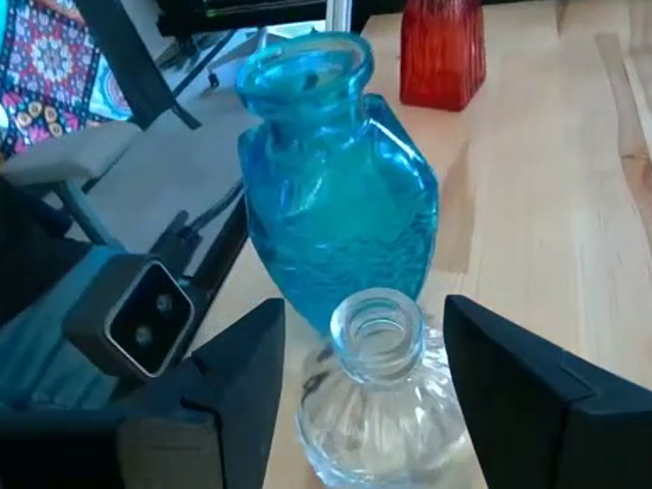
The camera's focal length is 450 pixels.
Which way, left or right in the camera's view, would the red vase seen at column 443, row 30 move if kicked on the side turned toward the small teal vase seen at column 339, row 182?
right
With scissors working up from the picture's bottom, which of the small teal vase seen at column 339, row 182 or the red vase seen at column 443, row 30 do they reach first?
the small teal vase
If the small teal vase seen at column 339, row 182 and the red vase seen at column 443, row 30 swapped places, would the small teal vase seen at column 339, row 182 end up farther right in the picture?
yes
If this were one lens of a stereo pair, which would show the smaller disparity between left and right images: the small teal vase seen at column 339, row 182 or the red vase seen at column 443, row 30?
the red vase
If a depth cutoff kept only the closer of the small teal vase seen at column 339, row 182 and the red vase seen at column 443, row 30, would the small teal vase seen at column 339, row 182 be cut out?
no
